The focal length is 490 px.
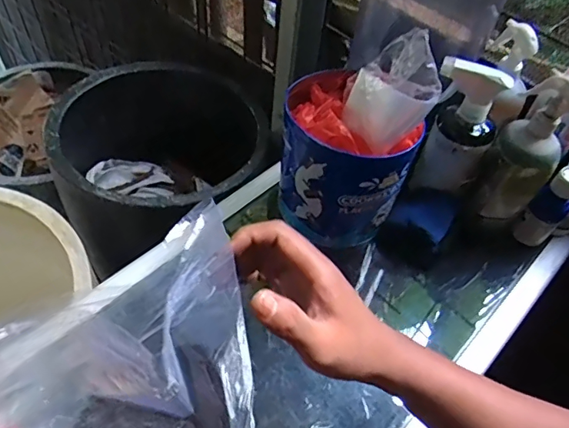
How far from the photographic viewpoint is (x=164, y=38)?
126.0cm

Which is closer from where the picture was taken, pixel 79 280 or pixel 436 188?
pixel 436 188

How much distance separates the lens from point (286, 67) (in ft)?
2.77

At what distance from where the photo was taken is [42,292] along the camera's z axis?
45.94 inches

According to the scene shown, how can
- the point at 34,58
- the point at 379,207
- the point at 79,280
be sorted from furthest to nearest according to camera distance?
the point at 34,58, the point at 79,280, the point at 379,207

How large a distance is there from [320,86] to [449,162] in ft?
0.59

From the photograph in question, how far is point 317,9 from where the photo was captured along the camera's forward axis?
80.3 cm

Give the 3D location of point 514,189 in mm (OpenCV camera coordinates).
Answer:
(270, -28, 569)

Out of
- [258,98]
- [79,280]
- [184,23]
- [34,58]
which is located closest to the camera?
[79,280]

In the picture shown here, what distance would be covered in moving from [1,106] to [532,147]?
4.396 ft

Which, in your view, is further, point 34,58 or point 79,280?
point 34,58

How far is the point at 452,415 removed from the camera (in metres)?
0.35

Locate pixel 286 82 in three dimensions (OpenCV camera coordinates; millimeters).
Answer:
(4, -227, 854)

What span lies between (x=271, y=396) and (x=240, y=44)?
78.2cm

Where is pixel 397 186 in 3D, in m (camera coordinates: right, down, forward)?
(0.130, -0.031, 0.556)

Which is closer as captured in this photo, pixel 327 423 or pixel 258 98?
pixel 327 423

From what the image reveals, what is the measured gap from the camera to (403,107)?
18.93 inches

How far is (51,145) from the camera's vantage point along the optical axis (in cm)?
90.9

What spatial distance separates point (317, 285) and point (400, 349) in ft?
0.27

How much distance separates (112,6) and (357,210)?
1.10 m

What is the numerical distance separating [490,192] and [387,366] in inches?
13.00

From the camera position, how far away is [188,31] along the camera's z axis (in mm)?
1183

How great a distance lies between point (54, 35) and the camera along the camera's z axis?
1708 millimetres
